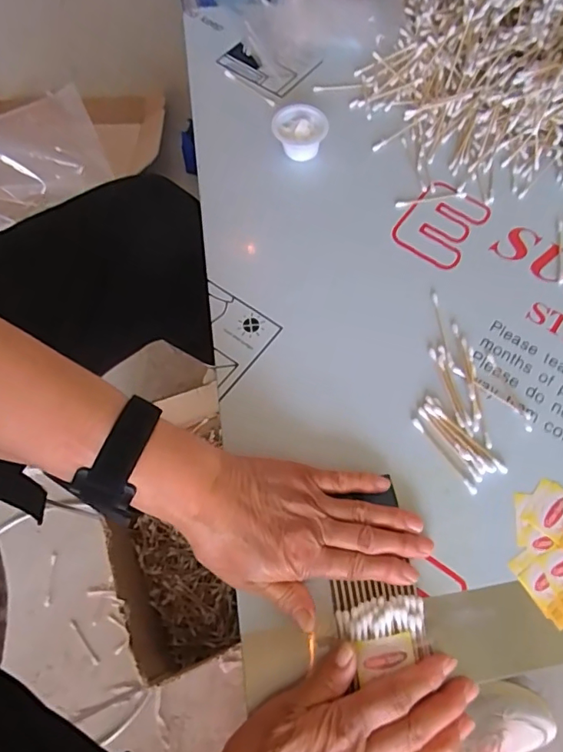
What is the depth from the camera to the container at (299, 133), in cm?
49.8
